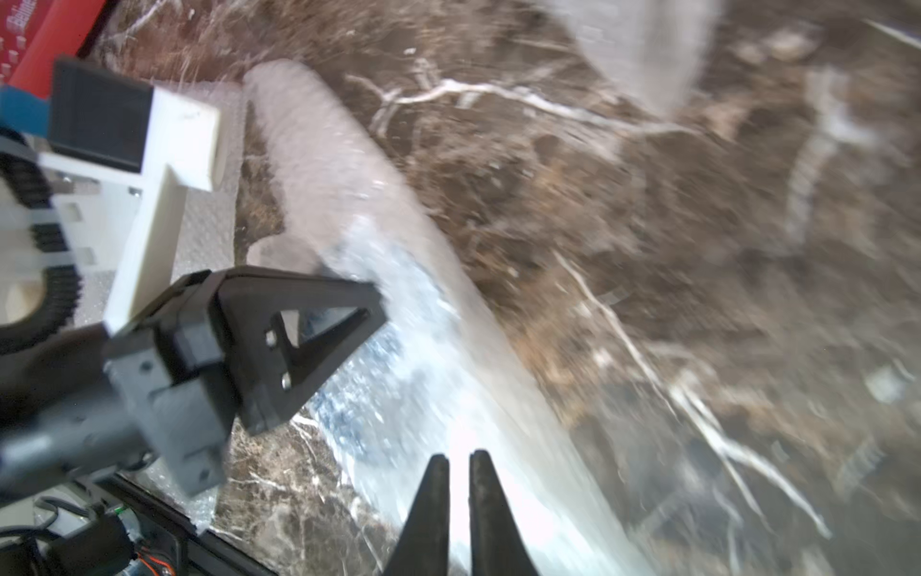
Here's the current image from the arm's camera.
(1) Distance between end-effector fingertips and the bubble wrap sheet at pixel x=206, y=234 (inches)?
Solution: About 13 inches from the bubble wrap sheet at pixel x=206, y=234.
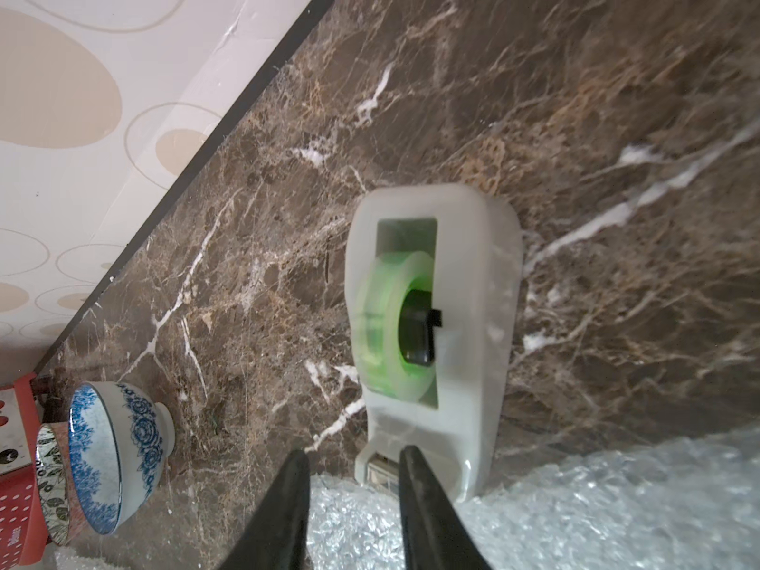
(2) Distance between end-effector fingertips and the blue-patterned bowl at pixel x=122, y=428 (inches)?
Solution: About 9 inches from the blue-patterned bowl at pixel x=122, y=428.
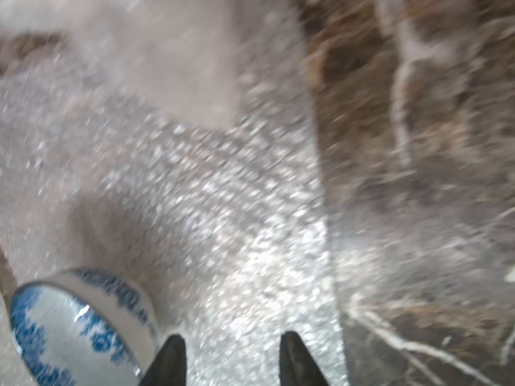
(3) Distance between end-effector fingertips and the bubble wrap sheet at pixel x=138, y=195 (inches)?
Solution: About 5 inches from the bubble wrap sheet at pixel x=138, y=195.
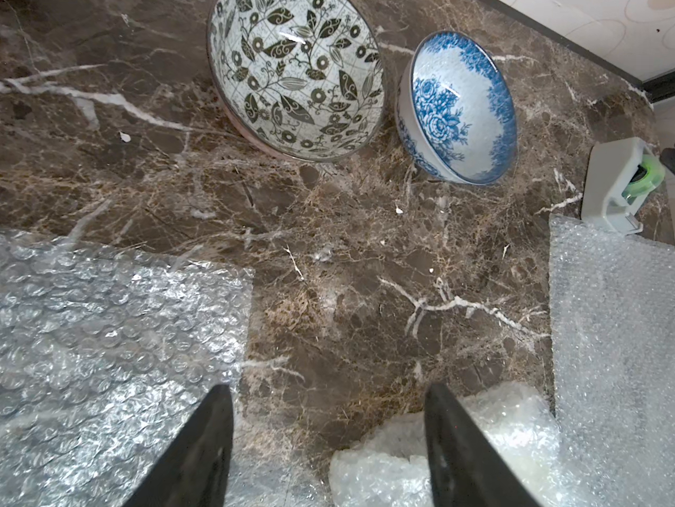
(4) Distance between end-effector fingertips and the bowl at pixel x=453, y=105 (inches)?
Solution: About 11 inches from the bowl at pixel x=453, y=105.
